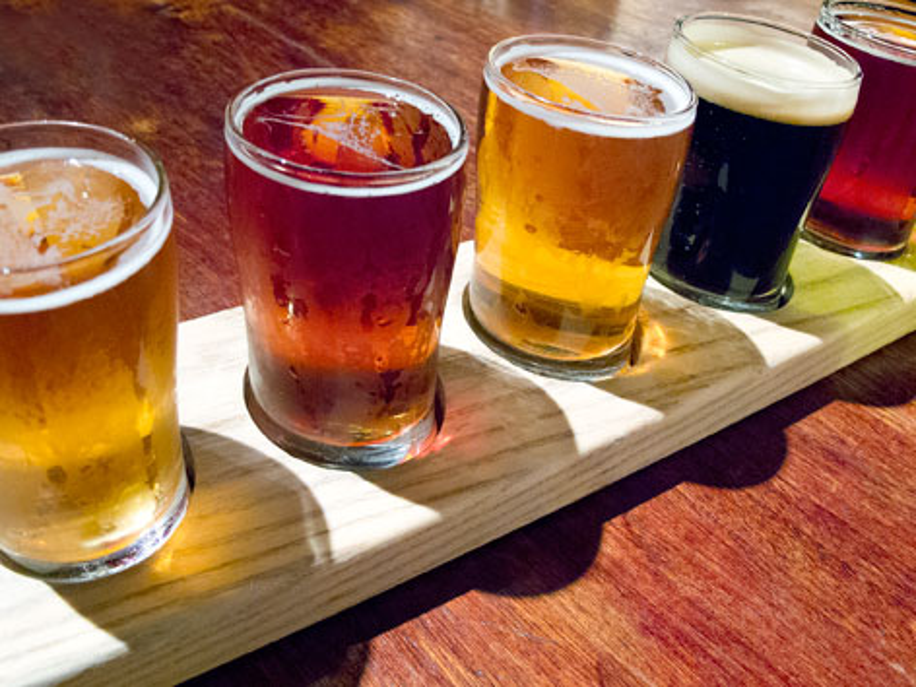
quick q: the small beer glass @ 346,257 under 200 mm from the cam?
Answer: No
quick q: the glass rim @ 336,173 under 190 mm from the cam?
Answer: No
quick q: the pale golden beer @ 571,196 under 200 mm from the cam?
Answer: No
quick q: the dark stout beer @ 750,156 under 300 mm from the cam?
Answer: No
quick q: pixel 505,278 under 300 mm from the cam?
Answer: No
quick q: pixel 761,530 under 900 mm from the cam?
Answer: Yes
